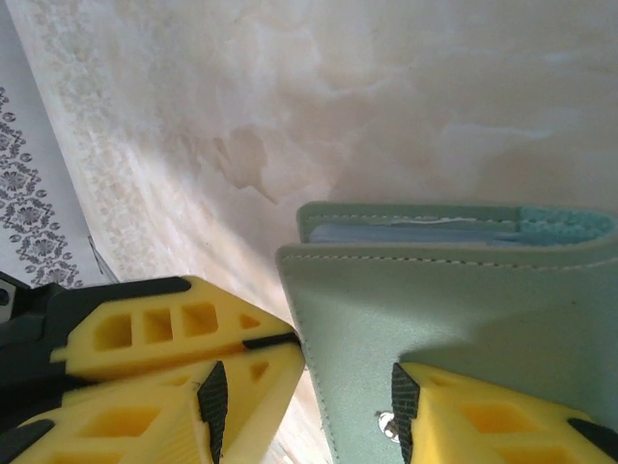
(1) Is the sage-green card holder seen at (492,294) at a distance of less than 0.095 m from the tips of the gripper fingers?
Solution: yes
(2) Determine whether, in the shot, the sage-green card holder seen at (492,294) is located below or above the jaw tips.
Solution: above
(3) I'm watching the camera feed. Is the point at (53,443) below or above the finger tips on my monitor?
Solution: below
